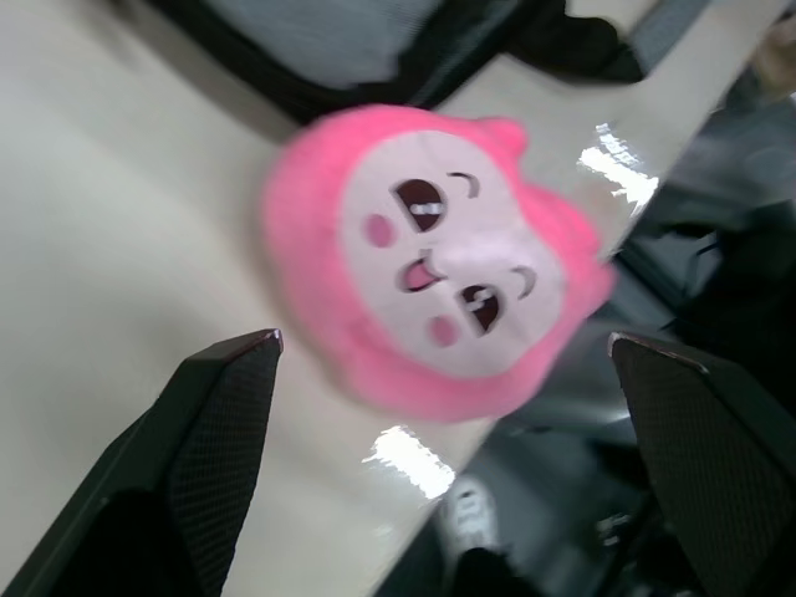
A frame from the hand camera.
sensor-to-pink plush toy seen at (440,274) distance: 14.9 cm
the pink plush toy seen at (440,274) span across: 9.0 cm
